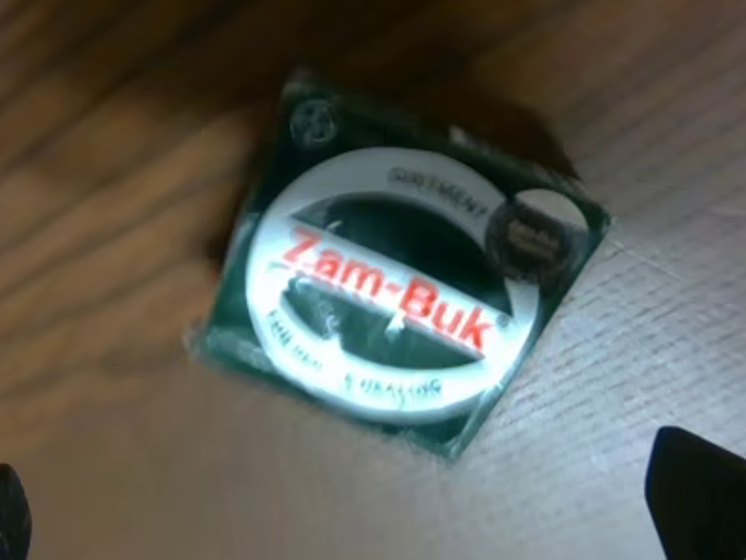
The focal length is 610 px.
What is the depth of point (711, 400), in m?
0.14
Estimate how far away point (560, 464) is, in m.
0.15
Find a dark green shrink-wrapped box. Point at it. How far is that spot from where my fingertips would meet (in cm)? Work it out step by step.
Where the fingertips would meet: at (315, 503), depth ≈ 9.5 cm
Dark green shrink-wrapped box: at (417, 240), depth ≈ 11.2 cm
Ahead = object depth − fingertip depth = 11.2 − 9.5 = 1.7 cm
Right of the fingertips ≈ 1.9 cm
Down from the fingertips ≈ -4.2 cm
Distance = √(ahead² + right² + down²) = √(1.7² + 1.9² + (-4.2)²) = 4.9 cm
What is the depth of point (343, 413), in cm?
12.7
